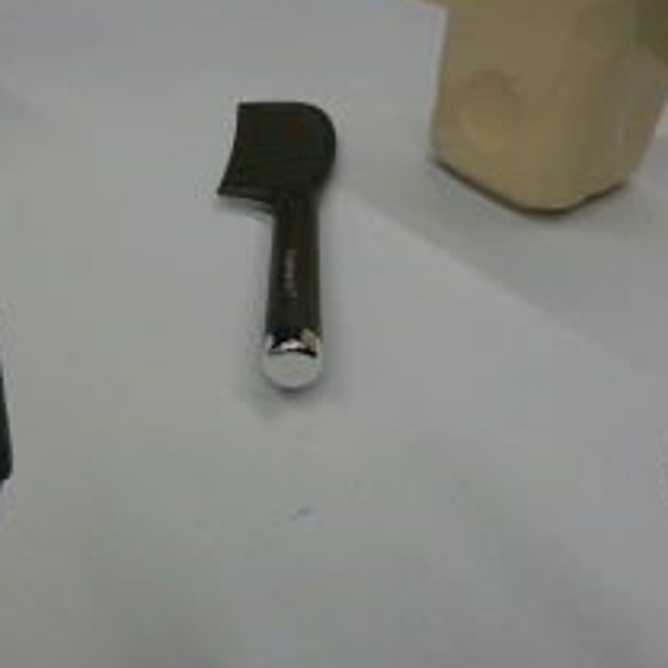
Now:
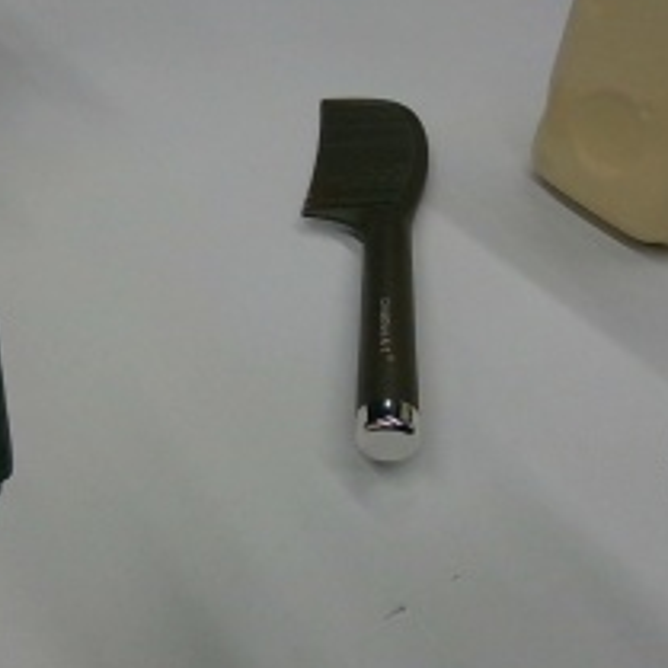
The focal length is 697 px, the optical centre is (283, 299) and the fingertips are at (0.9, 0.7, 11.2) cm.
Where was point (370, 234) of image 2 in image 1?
[280, 206]
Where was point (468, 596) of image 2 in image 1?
[369, 497]
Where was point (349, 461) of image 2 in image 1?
[259, 392]
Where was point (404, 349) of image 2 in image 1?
[307, 290]
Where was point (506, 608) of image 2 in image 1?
[405, 507]
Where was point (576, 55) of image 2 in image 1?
[456, 41]
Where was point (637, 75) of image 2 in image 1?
[507, 53]
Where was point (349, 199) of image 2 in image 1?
[262, 179]
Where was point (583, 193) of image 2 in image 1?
[474, 168]
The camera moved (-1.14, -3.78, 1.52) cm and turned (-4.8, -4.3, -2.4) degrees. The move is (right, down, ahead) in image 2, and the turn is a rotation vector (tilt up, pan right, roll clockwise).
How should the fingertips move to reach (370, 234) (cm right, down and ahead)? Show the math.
In image 1: (280, 206)
Lens distortion: small
With the camera's turn undone = (280, 206) rotated by (4.8, 4.3, 2.4) degrees = (338, 146)
Parallax in y = 146 - 234 = -88 px
Pixels from centre = 146 - 299 = -153 px
Depth = (focal length × move down - pixels from centre × move ahead) / parallax = (697 × (-3.78) - (-153) × 1.52) / (-88) = (-2634.66 - (-232.56)) / (-88) = -2402.1 / (-88) = 27.3 cm
Right of the camera = (x - centre x) × depth / focal length = (370 - 283) × 27.3 / 697 = 3.4 cm
Down from the camera = (y - centre y) × depth / focal length = (234 - 299) × 27.3 / 697 = -2.5 cm
From the fingertips = (right, down, depth) - fingertips = (3.4, -2.5, 27.3) - (0.9, 0.7, 11.2) = (2.5, -3.2, 16.1) cm
Between the fingers? no
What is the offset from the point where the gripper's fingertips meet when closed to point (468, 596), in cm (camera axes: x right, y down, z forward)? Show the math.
In image 1: (369, 497)
Lens distortion: small
With the camera's turn undone = (369, 497) rotated by (4.8, 4.3, 2.4) degrees = (413, 442)
Parallax in y = 442 - 596 = -154 px
Pixels from centre = 442 - 299 = 143 px
Depth = (focal length × move down - pixels from centre × move ahead) / parallax = (697 × (-3.78) - 143 × 1.52) / (-154) = (-2634.66 - 217.36) / (-154) = -2852.02 / (-154) = 18.5 cm
Right of the camera = (x - centre x) × depth / focal length = (468 - 283) × 18.5 / 697 = 4.9 cm
Down from the camera = (y - centre y) × depth / focal length = (596 - 299) × 18.5 / 697 = 7.9 cm
From the fingertips = (right, down, depth) - fingertips = (4.9, 7.9, 18.5) - (0.9, 0.7, 11.2) = (4.0, 7.2, 7.3) cm
Between the fingers? no
